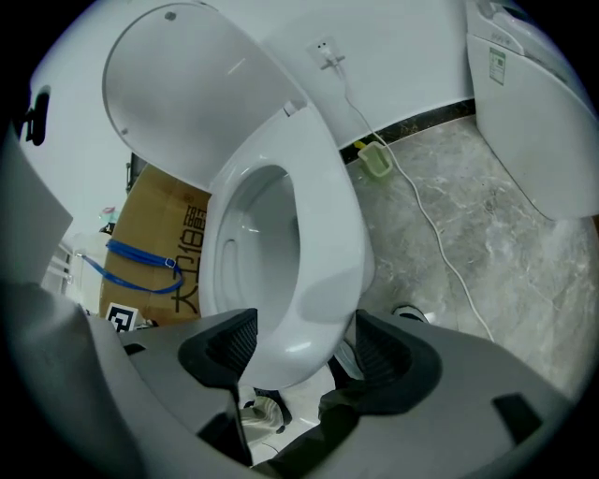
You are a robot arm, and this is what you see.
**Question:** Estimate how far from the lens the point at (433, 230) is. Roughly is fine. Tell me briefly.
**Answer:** The camera is 0.36 m from the point at (433, 230).

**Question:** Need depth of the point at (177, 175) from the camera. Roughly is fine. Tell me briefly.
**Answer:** Around 0.29 m.

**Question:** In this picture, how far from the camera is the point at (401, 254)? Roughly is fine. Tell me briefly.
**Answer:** 0.41 m from the camera.

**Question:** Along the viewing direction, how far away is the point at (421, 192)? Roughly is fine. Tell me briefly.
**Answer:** Close to 0.40 m.

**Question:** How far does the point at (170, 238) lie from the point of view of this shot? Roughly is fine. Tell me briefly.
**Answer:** Maybe 0.33 m.

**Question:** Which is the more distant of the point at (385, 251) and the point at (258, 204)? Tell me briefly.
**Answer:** It would be the point at (385, 251).

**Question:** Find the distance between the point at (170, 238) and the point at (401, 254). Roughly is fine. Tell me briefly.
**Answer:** 0.72 m

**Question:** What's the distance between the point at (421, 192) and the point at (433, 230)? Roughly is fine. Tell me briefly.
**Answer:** Roughly 0.15 m.

